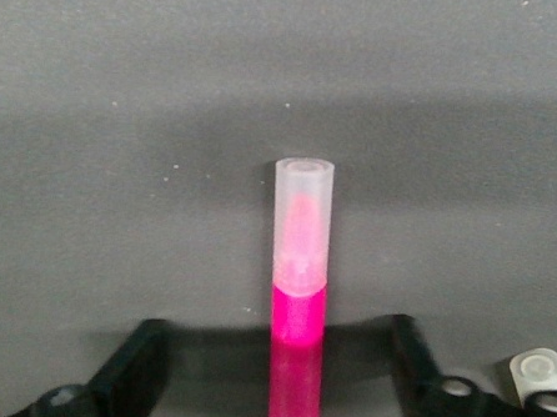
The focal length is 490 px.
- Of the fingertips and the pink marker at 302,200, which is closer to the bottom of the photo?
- the fingertips
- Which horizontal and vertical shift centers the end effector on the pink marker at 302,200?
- right by 1 cm, up by 6 cm
